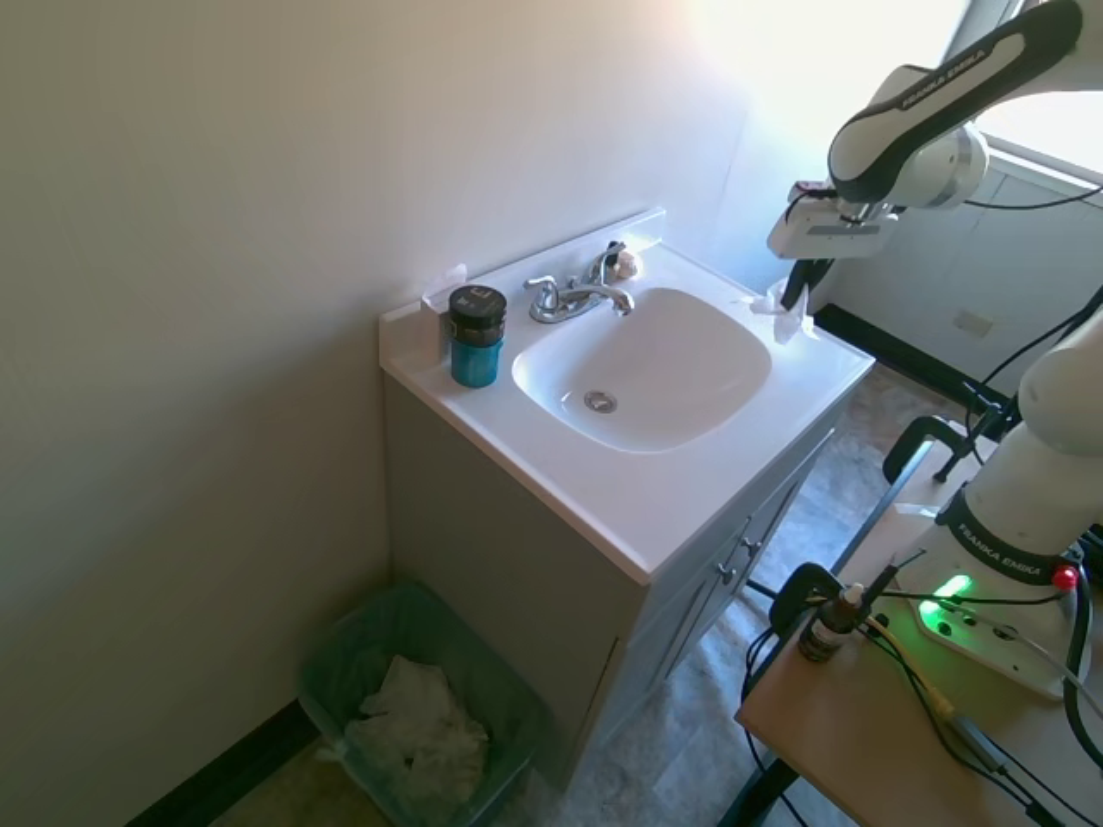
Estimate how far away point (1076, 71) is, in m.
0.572
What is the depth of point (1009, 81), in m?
0.593
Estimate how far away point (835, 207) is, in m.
0.872
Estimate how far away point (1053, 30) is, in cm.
56.1
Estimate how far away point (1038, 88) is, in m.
0.595
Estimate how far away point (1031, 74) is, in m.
0.583
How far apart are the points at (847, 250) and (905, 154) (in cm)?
26.3
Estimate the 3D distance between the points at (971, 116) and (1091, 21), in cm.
10.3
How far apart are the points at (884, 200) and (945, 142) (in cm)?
7.8
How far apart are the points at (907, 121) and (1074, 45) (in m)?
0.139
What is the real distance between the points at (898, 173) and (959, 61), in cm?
11.0
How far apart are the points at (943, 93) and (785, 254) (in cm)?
27.5
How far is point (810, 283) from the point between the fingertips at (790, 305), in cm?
4.9
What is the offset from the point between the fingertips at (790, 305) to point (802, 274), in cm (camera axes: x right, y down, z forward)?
-0.3, -3.5, -5.6
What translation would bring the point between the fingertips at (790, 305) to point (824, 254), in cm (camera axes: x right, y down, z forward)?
1.7, -5.7, -8.6
